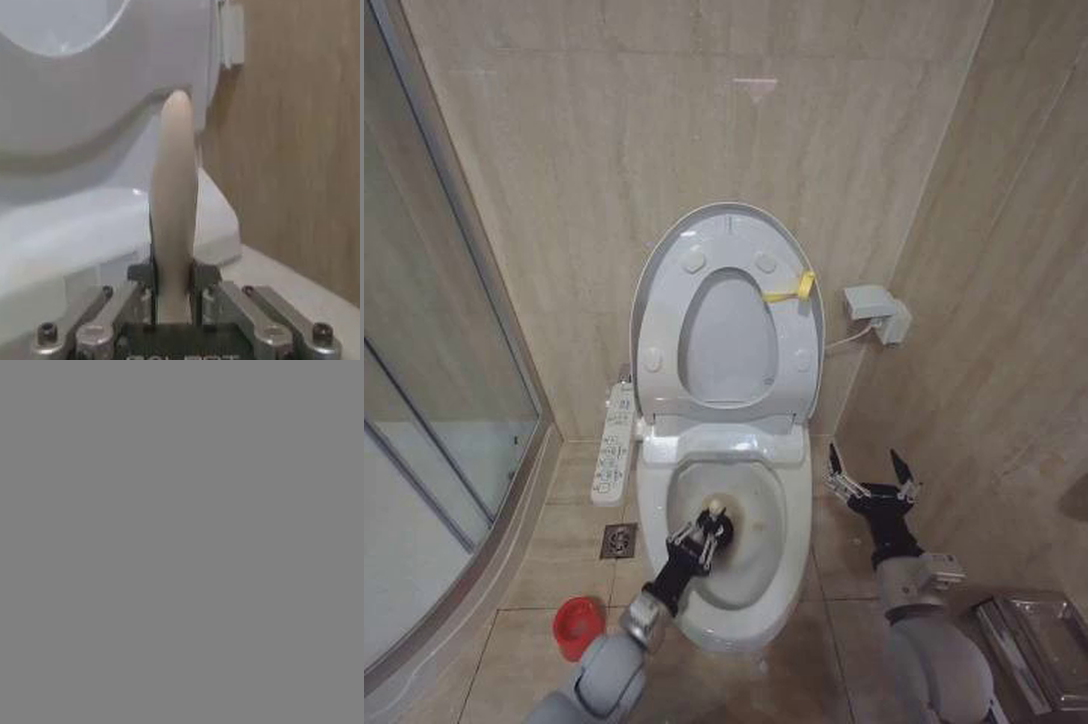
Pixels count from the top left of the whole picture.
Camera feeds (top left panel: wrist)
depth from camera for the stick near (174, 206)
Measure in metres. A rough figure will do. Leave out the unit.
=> 0.18
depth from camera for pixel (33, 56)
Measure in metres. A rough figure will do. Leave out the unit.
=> 0.35
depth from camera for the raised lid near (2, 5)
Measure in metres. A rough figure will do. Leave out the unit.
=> 0.39
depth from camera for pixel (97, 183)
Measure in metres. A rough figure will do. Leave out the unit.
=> 0.42
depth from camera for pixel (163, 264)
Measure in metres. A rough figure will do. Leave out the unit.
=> 0.18
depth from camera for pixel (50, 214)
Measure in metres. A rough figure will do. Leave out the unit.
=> 0.38
